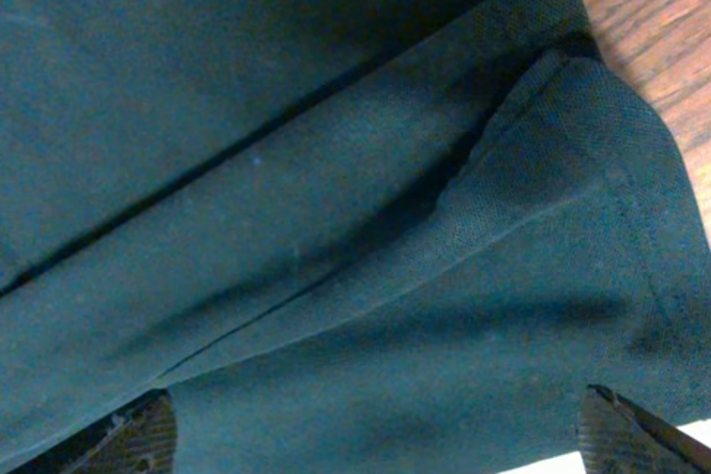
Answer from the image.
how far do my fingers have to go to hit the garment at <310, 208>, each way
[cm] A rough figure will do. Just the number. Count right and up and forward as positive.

-2, 2, 8

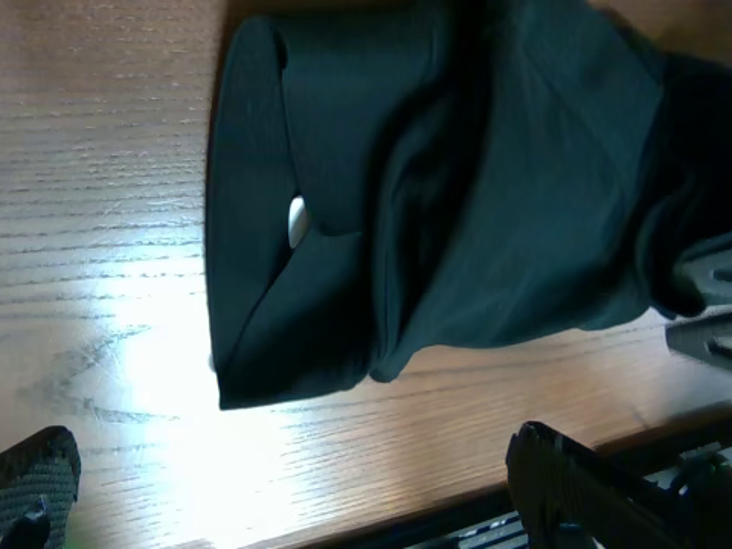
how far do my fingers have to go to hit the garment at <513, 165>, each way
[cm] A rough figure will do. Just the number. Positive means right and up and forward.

10, 2, 16

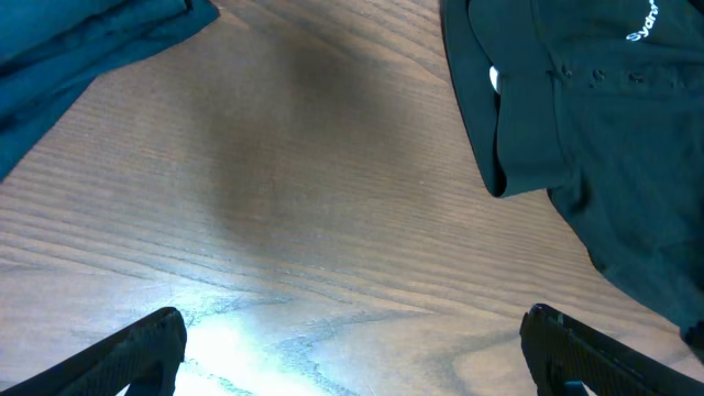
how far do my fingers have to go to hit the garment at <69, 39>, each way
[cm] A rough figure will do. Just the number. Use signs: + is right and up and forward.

-16, 7, 14

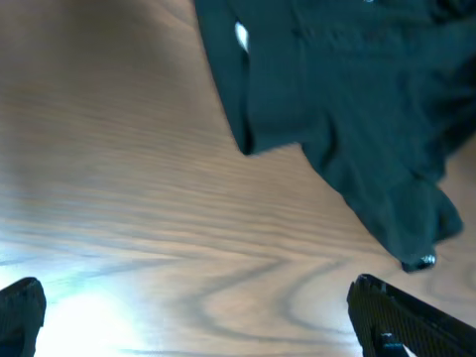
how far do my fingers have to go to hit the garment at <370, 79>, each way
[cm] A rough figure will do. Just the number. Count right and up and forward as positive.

19, 2, 29

